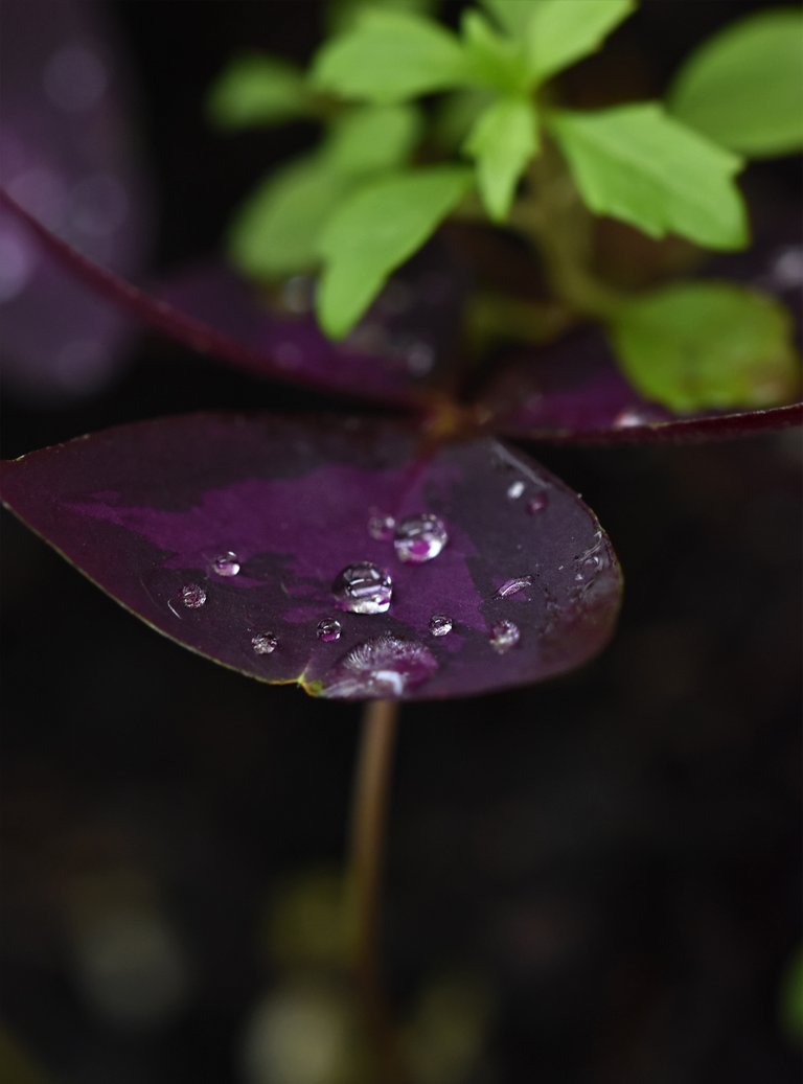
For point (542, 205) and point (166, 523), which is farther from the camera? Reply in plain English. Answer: Point (542, 205) is deeper.
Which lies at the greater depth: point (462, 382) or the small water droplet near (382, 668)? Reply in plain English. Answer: Point (462, 382) is more distant.
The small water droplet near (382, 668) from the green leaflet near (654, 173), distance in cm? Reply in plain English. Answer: Roughly 4.0 cm in a straight line.
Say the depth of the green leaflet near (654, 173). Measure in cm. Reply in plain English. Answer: Roughly 11.1 cm.
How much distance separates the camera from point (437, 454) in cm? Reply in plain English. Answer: Estimated at 11.8 cm.
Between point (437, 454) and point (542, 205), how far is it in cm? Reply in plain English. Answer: About 2.7 cm apart.
